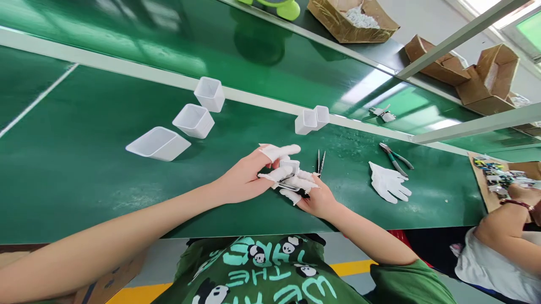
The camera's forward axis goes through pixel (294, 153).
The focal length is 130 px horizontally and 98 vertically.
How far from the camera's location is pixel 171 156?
21.9 centimetres

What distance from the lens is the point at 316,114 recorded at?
0.297m

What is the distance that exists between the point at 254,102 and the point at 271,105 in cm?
3.7

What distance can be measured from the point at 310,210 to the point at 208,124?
28.1cm

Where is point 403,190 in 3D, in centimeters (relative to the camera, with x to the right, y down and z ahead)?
(31.2, 14.0, 37.9)

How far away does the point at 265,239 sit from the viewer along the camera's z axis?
279 millimetres

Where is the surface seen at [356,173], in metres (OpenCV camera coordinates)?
(0.162, 0.070, 0.351)

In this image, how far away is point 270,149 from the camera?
0.624ft

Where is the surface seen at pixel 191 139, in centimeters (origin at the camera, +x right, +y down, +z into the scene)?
(-20.0, -3.8, 25.5)

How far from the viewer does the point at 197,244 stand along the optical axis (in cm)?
33.0

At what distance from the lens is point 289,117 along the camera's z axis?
0.338 m

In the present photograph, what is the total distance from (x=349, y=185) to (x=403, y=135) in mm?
356

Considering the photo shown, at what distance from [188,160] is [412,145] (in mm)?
663

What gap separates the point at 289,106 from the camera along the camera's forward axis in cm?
31.9

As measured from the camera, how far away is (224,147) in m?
0.264

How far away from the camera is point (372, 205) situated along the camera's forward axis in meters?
0.330
